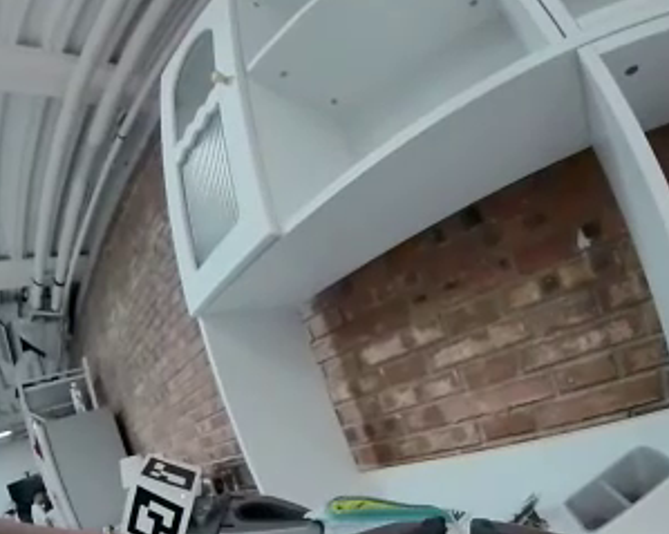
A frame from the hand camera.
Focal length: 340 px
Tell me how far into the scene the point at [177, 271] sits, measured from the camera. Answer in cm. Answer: roughly 147.3 cm
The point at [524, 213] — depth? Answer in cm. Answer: roughly 55.1 cm
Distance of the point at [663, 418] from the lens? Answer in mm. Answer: roughly 287 mm
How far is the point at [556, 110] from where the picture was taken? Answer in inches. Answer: roughly 13.3 in
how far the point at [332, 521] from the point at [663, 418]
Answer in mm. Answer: roughly 470 mm
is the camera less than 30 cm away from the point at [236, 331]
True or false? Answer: false
